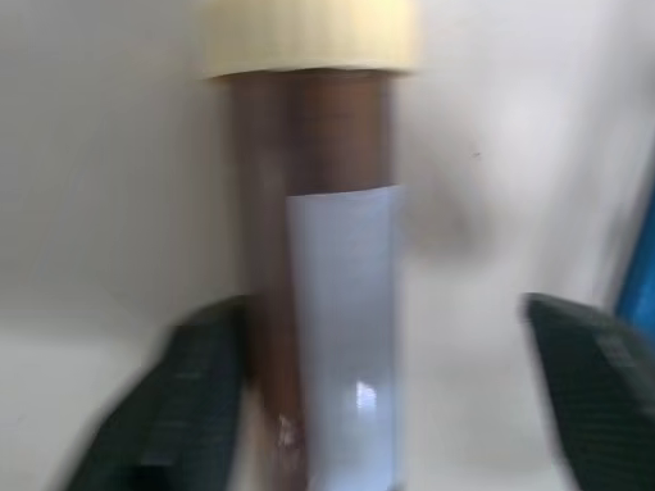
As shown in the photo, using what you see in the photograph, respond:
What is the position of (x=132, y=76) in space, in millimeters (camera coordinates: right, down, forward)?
(-34, -30, 92)

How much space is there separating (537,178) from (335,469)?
76mm

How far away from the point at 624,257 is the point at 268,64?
102 mm

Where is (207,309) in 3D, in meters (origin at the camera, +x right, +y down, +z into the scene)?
(-0.022, 0.012, 0.094)

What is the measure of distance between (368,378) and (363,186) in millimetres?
35

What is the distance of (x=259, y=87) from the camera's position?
0.079m

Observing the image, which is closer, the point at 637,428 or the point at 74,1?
the point at 637,428

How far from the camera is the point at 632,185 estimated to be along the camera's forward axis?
120 mm

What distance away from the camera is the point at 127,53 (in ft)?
0.298

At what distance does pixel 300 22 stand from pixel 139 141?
3.9cm

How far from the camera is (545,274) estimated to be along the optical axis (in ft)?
0.393

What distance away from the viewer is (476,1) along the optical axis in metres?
0.101

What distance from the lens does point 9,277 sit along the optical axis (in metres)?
0.098

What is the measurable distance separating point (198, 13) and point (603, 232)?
103 millimetres

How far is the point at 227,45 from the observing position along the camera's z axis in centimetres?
7.8

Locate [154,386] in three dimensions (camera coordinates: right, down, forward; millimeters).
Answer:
(-25, 20, 72)

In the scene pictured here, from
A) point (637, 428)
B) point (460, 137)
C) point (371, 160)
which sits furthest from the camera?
point (460, 137)

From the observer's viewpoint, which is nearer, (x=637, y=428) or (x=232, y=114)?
(x=637, y=428)

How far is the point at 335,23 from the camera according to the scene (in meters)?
0.074

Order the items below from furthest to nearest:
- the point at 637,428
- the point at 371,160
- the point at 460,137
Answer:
the point at 460,137 > the point at 371,160 > the point at 637,428

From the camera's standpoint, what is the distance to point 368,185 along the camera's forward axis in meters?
0.083

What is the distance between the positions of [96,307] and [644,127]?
128mm
